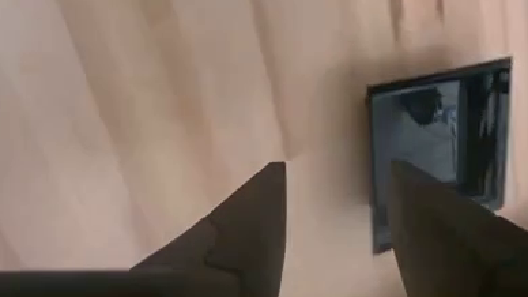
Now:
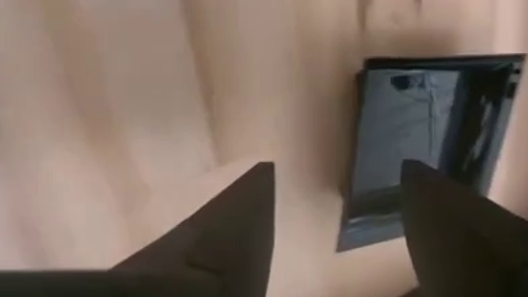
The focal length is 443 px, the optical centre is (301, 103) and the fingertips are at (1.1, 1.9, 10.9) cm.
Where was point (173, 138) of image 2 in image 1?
[250, 135]
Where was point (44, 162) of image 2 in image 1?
[152, 154]
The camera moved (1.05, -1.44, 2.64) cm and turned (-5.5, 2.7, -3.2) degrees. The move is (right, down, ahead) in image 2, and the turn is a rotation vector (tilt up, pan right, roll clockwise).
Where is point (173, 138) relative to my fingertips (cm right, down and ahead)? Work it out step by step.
In image 1: (250, 135)
Lens distortion: small
With the camera's turn undone = (250, 135) rotated by (5.5, -2.7, 3.2) degrees = (228, 89)
Shift in x = 228 - 173 = 55 px
Pixels from centre = 228 - 301 = -73 px
Depth = (focal length * move right - pixels from centre * move ahead) / shift = (443 * 1.05 - (-73) * 2.64) / 55 = (465.15 - (-192.72)) / 55 = 657.87 / 55 = 12.0 cm
Right of the camera = (x - centre x) * depth / focal length = (173 - 301) * 12.0 / 443 = -3.5 cm
Down from the camera = (y - centre y) * depth / focal length = (138 - 103) * 12.0 / 443 = 0.9 cm
From the fingertips = (right, down, depth) - fingertips = (-3.5, 0.9, 12.0) - (1.1, 1.9, 10.9) = (-4.6, -1.0, 1.1) cm
If I closed now, would that point be between the fingertips? maybe
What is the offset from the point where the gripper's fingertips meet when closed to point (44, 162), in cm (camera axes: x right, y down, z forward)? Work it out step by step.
In image 1: (152, 154)
Lens distortion: small
With the camera's turn undone = (152, 154) rotated by (5.5, -2.7, 3.2) degrees = (128, 103)
Shift in x = 128 - 44 = 84 px
Pixels from centre = 128 - 301 = -173 px
Depth = (focal length * move right - pixels from centre * move ahead) / shift = (443 * 1.05 - (-173) * 2.64) / 84 = (465.15 - (-456.72)) / 84 = 921.87 / 84 = 11.0 cm
Right of the camera = (x - centre x) * depth / focal length = (44 - 301) * 11.0 / 443 = -6.4 cm
Down from the camera = (y - centre y) * depth / focal length = (162 - 103) * 11.0 / 443 = 1.5 cm
From the fingertips = (right, down, depth) - fingertips = (-6.4, 1.5, 11.0) - (1.1, 1.9, 10.9) = (-7.5, -0.4, 0.1) cm
If I closed now, would that point be between the fingertips? no
